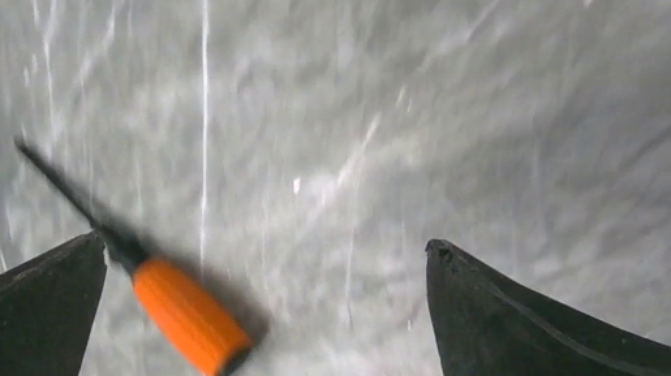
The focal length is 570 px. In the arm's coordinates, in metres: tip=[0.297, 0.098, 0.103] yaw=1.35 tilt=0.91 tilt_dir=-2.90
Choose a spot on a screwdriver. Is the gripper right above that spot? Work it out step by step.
Screwdriver: at (197, 325)
Going straight down, the gripper lands at: (382, 206)
Gap right in the picture ≈ -0.075 m
Gap up in the picture ≈ -0.054 m
Picture right, in the arm's axes = (cos(yaw), sin(yaw)) = (cos(1.35), sin(1.35)) = (0.219, 0.976)
Picture up, in the arm's axes = (-sin(yaw), cos(yaw)) = (-0.976, 0.219)
Move = gap right × picture right + gap up × picture up = -0.075 × (0.219, 0.976) + (-0.054) × (-0.976, 0.219) = (0.036, -0.085) m
Goal = tip + move = (0.297, 0.098) + (0.036, -0.085) = (0.333, 0.013) m
Distance to move = √(0.036² + (-0.085)²) = 0.092 m
Lined up (within 0.02 m)? 0.092 ≥ 0.02, so no
